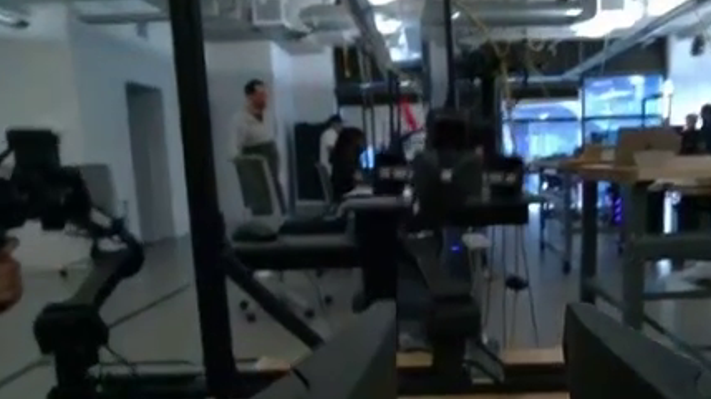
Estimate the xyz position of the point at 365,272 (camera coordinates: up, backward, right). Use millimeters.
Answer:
(-160, -1178, 25)

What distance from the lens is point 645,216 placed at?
2345mm

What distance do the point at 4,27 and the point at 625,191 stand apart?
5409mm

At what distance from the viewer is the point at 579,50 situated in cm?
541.2

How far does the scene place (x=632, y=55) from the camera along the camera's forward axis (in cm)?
528.8

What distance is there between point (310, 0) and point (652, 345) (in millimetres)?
5662

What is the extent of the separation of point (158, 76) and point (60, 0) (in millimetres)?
1380

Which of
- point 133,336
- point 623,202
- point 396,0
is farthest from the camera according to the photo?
point 396,0

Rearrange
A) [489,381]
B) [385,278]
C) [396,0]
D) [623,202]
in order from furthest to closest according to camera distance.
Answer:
1. [396,0]
2. [623,202]
3. [385,278]
4. [489,381]

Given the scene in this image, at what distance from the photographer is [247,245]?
1191mm

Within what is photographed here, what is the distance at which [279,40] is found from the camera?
5.71 meters

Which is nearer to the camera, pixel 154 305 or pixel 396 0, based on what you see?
pixel 154 305

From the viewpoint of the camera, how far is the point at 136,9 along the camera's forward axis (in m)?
5.61

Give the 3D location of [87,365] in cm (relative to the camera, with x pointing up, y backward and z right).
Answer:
(-26.5, -89.8, -42.2)

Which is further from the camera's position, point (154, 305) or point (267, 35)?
point (267, 35)

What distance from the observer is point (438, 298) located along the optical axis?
2.643ft

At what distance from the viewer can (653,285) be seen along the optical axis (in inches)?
95.92

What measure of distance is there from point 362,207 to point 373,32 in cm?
403.5

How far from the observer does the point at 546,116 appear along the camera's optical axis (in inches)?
207.54

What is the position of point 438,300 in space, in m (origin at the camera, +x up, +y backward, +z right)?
(-0.154, -0.805, 0.127)

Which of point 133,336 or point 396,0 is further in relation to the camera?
point 396,0

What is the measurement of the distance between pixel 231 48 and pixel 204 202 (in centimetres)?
519.3

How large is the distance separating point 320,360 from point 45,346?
0.96m
